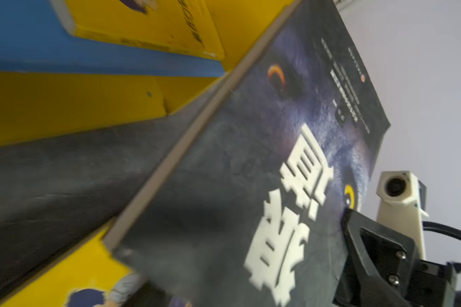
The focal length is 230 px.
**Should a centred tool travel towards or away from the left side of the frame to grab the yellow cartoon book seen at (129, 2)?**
towards

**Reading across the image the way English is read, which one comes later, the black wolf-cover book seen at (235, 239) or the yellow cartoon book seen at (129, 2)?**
the black wolf-cover book

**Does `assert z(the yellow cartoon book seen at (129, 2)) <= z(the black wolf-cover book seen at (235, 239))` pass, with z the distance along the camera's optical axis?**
no

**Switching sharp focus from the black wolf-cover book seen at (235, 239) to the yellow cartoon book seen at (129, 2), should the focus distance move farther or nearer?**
farther

